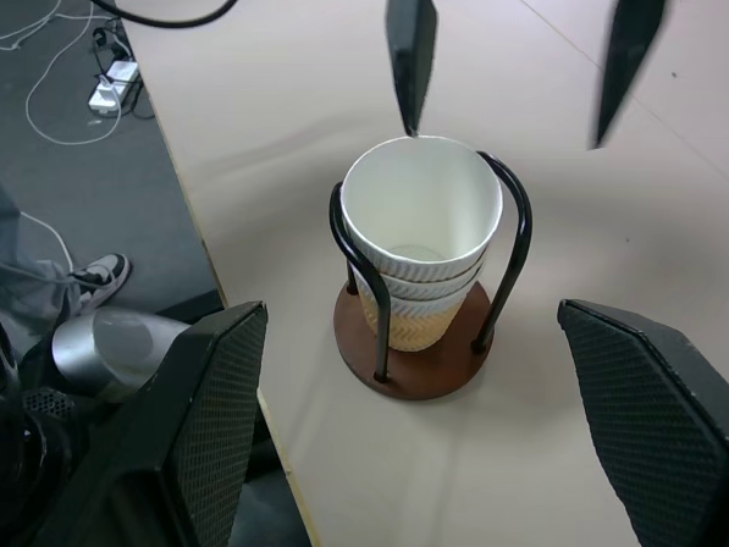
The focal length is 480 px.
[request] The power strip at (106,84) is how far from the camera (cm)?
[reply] 154.6 cm
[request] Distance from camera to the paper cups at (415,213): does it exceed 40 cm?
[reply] no
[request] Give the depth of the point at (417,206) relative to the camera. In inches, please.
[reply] 10.2 in
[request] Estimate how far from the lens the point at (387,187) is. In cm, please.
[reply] 24.6 cm
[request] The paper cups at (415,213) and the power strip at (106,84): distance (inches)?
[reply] 65.1 in
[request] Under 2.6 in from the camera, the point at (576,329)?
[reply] no
